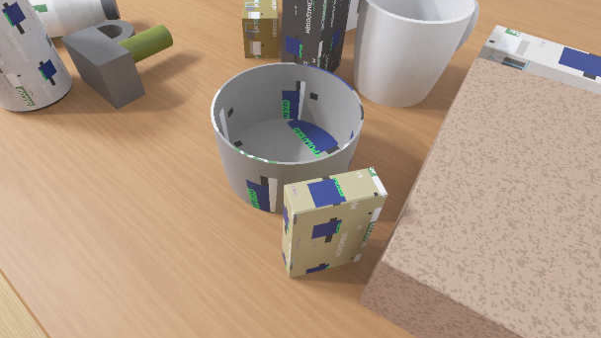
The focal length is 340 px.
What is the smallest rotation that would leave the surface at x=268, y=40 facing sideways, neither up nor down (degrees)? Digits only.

0

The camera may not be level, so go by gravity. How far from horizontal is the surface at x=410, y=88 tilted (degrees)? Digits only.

82

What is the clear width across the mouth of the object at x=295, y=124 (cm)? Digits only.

10

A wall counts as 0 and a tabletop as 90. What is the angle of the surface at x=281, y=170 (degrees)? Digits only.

1

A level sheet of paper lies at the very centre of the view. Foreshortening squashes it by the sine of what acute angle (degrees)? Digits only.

51

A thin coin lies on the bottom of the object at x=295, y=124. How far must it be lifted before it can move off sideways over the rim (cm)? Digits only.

5

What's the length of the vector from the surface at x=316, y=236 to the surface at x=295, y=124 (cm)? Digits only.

14

